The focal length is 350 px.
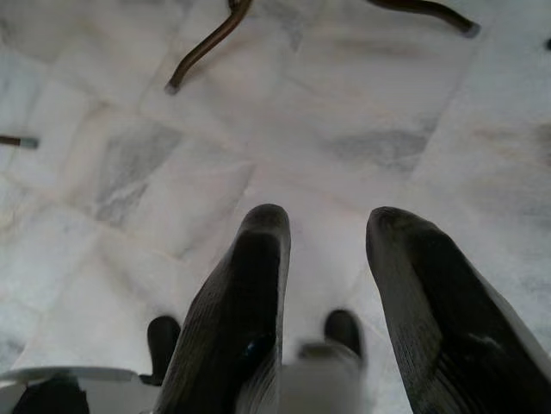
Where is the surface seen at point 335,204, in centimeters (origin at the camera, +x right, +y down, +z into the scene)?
(11.4, -0.3, 66.5)

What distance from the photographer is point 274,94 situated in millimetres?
741

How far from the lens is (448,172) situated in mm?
644

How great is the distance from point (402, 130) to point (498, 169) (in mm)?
183

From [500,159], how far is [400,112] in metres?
0.200

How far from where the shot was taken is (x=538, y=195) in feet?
2.009

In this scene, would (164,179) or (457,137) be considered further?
(164,179)

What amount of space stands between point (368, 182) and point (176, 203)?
0.389 metres

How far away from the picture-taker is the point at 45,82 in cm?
87.3

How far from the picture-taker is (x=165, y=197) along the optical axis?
73.2 cm

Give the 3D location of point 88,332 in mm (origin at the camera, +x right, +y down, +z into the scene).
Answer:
(-384, 257, 708)

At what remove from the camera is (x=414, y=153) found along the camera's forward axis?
2.167 feet

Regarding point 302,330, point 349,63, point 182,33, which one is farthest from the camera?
point 182,33

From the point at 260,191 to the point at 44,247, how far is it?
0.504 m

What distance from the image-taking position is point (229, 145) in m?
0.730

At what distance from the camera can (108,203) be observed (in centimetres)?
75.9

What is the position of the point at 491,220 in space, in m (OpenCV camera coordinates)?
(0.385, 0.024, 0.617)

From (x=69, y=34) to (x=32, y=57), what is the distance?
4.47 inches

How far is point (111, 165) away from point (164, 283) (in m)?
0.301

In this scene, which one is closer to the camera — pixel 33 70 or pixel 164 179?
pixel 164 179

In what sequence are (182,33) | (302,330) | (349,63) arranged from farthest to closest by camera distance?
(182,33)
(349,63)
(302,330)

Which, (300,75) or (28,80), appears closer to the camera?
(300,75)

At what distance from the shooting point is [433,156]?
65.4cm
